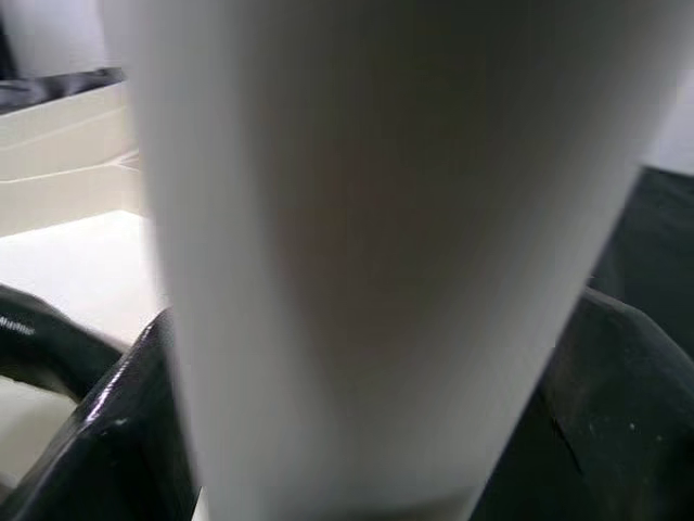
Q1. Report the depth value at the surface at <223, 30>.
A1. Its depth is about 2 inches.

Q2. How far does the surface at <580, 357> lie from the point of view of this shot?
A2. It's about 3 inches away.

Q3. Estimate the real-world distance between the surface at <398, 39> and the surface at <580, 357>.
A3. Roughly 2 inches in a straight line.

